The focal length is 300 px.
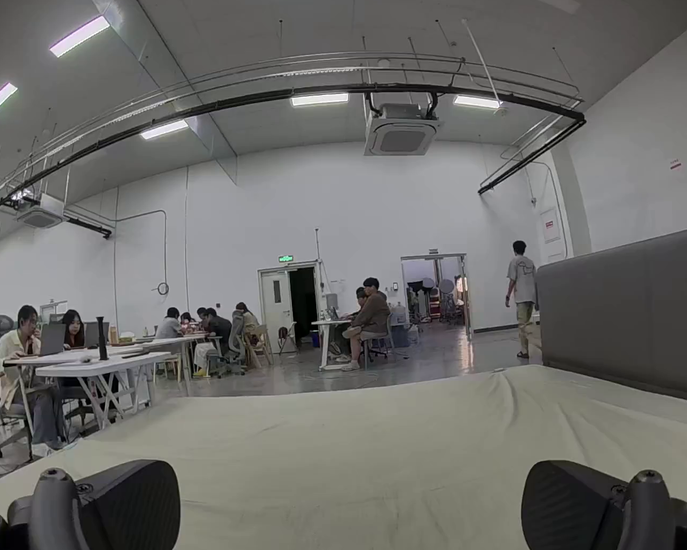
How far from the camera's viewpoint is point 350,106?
246.52 inches

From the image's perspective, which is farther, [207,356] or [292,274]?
[292,274]

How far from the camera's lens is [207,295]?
710.1 centimetres

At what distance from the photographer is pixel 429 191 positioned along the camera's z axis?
24.857 ft

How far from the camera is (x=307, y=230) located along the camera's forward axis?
7.39m

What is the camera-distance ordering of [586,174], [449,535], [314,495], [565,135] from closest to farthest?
[449,535]
[314,495]
[565,135]
[586,174]

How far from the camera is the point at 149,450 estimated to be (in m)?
0.68

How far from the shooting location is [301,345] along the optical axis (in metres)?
7.39

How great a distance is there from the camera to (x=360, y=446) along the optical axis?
2.359ft

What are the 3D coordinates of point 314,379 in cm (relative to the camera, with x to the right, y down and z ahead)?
(-39.7, 138.5, 387.6)

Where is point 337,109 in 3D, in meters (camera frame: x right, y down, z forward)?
(-0.142, -3.780, 6.349)

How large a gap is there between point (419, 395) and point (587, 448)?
72.3cm

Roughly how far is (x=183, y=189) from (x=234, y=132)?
7.126 ft

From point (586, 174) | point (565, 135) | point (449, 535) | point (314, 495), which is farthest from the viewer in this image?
point (586, 174)

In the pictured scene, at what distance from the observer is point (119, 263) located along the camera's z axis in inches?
281.65

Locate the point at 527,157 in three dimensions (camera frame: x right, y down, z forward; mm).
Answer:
(3789, -2561, 5363)

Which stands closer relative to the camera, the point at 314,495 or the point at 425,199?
the point at 314,495

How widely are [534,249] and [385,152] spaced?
547.7 centimetres

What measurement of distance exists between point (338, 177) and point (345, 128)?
1267 mm

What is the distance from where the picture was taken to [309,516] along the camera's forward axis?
423mm

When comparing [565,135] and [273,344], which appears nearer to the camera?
[565,135]

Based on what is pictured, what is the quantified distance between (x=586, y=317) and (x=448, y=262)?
6872 mm

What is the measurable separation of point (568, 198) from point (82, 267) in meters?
13.74
